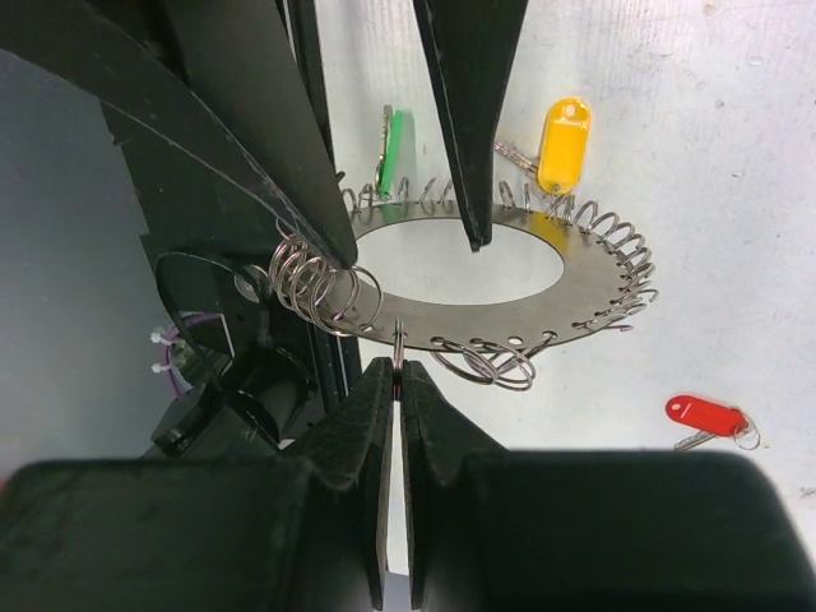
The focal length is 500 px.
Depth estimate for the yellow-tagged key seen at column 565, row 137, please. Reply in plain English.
26.1 cm from the camera.
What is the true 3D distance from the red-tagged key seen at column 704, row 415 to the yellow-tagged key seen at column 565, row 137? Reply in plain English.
Roughly 20.6 cm in a straight line.
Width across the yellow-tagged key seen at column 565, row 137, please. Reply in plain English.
Somewhere near 2.2 cm.
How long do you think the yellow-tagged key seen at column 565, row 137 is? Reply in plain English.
Estimated 5.0 cm.
